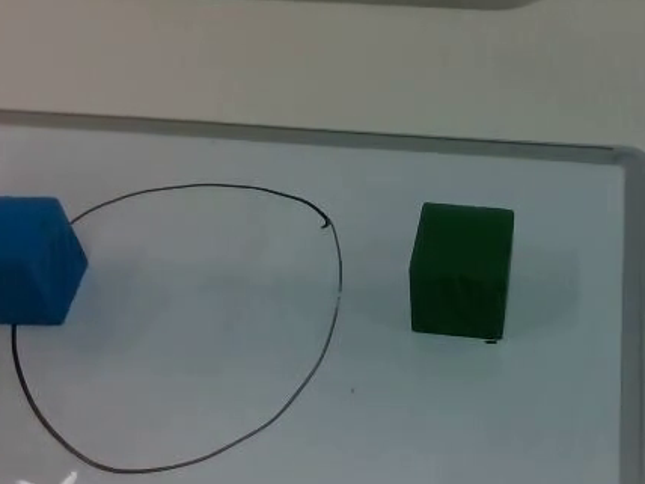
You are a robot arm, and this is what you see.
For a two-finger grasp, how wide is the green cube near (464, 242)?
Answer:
4.8 centimetres.
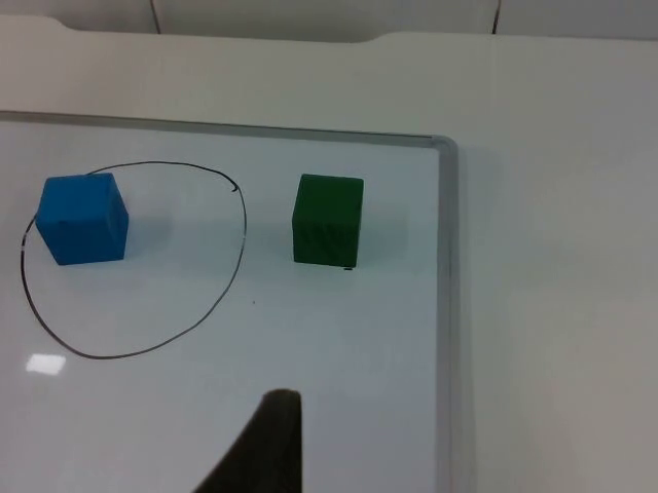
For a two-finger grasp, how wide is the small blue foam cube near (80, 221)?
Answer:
7.2 centimetres.
